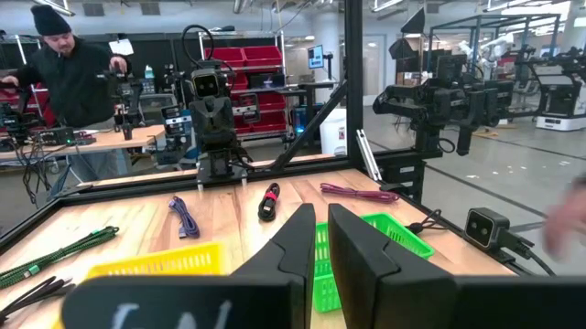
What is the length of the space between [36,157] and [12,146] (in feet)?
0.684

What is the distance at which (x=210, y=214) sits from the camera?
0.608m

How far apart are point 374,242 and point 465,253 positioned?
1.454 feet

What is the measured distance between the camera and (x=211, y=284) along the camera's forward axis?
0.036 m

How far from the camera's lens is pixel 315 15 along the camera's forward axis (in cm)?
444.6

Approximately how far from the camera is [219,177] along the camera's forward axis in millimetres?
764

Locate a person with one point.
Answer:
(68, 68)

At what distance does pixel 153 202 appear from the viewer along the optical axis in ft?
2.241

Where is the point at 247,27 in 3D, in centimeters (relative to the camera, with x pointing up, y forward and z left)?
(210.4, 444.1, 71.8)

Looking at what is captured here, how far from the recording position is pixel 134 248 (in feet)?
1.631

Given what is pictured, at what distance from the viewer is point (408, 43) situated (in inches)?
162.24

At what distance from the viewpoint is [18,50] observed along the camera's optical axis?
12.100 ft

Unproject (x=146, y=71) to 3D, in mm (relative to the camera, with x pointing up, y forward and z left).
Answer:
(1275, 3915, 1987)

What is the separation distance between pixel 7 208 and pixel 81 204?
267.2 cm

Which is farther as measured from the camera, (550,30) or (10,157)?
(550,30)

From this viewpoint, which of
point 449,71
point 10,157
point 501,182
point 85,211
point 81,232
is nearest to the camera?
point 81,232

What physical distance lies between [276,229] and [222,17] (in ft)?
15.067

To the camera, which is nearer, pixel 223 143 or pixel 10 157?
pixel 223 143
